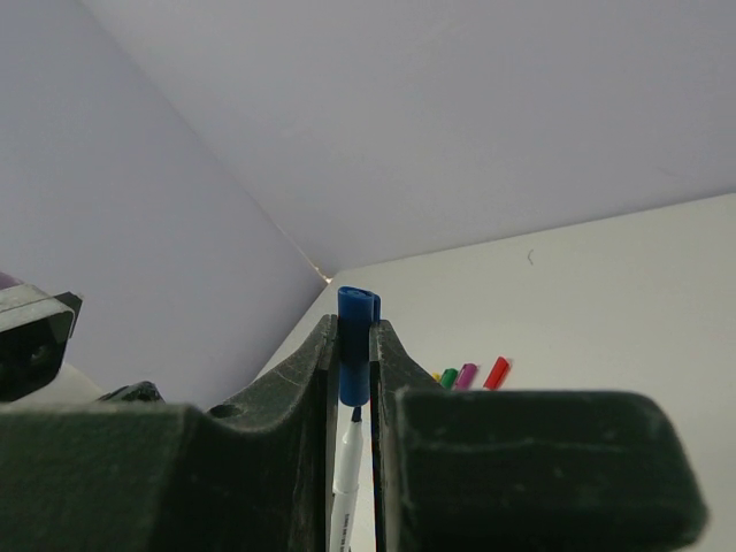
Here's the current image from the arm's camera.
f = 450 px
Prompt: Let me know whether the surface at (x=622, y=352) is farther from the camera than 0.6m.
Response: Nope.

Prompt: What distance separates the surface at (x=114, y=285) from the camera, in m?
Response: I'd estimate 0.750m.

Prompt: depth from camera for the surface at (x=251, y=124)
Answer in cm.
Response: 78.8cm from the camera.

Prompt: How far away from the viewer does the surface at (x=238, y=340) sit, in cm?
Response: It's roughly 88.7cm from the lens.

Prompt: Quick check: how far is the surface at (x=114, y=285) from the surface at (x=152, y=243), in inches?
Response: About 3.8in apart.

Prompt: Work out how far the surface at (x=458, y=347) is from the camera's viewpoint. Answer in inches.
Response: It's roughly 22.2in from the lens.

